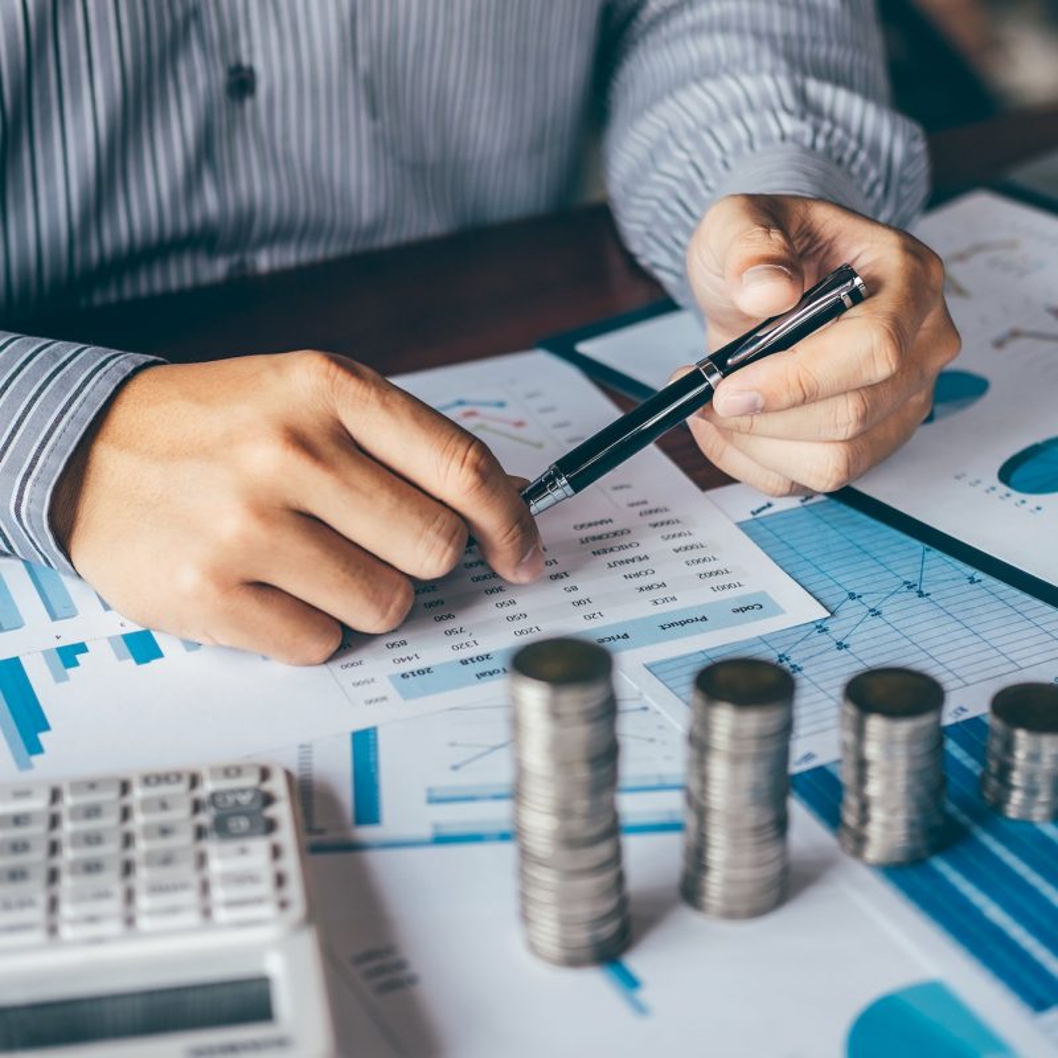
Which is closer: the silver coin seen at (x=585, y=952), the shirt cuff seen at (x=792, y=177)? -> The silver coin.
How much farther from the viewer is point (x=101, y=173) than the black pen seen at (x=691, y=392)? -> 0.157m.
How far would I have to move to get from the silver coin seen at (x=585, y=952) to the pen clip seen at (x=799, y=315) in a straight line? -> 0.231m.
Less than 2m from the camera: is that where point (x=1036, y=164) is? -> Yes.
